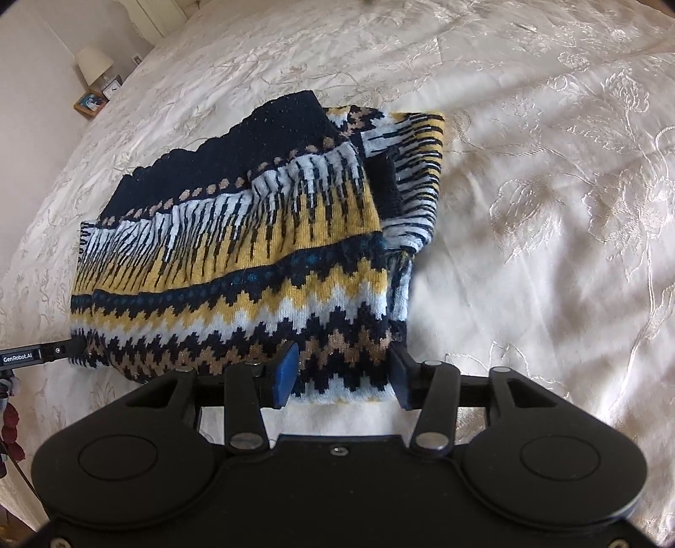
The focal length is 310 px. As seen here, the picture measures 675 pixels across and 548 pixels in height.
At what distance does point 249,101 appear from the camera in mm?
358

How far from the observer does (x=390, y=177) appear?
8.21 inches

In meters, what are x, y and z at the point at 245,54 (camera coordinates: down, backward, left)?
(-0.454, -0.491, 0.195)

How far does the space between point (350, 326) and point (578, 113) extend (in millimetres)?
243

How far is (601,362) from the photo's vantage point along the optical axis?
0.390 ft

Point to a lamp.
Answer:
(94, 63)

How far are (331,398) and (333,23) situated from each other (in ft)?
1.93

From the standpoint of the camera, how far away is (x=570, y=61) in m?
0.20

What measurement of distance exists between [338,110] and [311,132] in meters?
0.04

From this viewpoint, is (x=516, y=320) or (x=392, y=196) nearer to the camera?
(x=516, y=320)

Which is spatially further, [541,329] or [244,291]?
[244,291]

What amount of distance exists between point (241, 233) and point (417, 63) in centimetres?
26.0

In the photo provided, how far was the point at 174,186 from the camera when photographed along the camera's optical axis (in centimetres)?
28.7

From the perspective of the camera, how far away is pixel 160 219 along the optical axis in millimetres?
277

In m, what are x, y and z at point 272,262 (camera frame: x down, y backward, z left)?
(-0.012, -0.206, 0.046)

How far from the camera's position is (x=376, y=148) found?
0.23m

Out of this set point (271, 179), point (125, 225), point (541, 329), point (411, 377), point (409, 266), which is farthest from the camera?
point (125, 225)

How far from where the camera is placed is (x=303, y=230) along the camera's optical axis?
20.5cm
